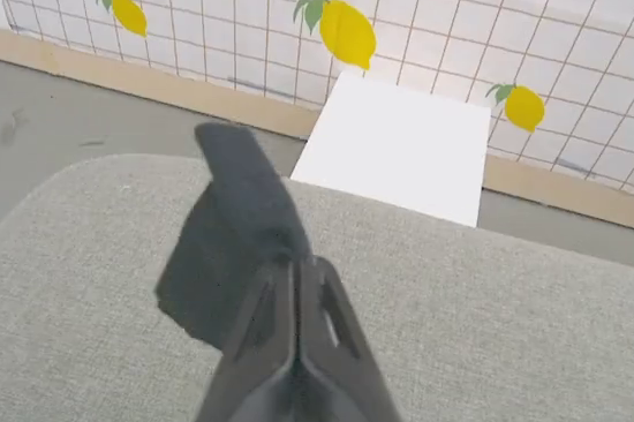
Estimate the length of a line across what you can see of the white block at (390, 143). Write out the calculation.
Real size ~ 22.1 cm
Endpoints: (316, 124), (484, 168)
Size in pixels = sqrt((484 - 316)**2 + (168 - 124)**2) = 174 px
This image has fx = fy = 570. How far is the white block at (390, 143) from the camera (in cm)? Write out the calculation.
Depth = focal length * real size / size in pixels = 570 * 22.1 / 174 = 72.4 cm
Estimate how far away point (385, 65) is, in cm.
80.2
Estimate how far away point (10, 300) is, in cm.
30.1
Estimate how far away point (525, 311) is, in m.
0.30
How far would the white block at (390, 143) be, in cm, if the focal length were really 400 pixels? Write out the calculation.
Depth = focal length * real size / size in pixels = 400 * 22.1 / 174 = 50.8 cm
